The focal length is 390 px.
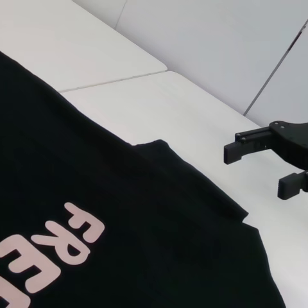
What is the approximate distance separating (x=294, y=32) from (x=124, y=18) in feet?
1.262

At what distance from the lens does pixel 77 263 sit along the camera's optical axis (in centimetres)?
33.6

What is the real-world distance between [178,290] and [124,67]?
0.518m

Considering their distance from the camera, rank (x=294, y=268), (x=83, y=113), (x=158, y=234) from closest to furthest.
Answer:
(x=158, y=234)
(x=294, y=268)
(x=83, y=113)

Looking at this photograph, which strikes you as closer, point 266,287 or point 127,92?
point 266,287

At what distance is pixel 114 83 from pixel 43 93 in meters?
0.187

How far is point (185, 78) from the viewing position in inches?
35.31

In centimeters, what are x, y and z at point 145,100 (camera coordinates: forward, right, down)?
(69.4, -1.5, -9.4)

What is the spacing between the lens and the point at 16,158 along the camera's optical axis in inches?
16.02

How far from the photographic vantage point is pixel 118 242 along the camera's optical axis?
0.379 meters

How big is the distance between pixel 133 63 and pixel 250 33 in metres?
0.246

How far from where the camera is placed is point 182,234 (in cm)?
42.7

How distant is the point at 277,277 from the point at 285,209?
0.163 metres

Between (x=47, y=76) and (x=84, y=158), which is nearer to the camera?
(x=84, y=158)

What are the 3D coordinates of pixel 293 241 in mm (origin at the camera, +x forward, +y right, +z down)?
(531, 183, 116)

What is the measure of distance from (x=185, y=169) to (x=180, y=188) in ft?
0.172

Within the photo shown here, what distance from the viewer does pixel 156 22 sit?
904 millimetres

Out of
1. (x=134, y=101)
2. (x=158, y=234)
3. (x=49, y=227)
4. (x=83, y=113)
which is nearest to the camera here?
(x=49, y=227)

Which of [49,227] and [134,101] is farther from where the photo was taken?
[134,101]

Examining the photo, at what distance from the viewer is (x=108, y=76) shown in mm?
708

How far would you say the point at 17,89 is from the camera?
1.682 feet

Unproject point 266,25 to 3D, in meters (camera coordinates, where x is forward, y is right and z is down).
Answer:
(0.803, 0.224, -0.257)

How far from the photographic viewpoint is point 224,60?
0.859 m
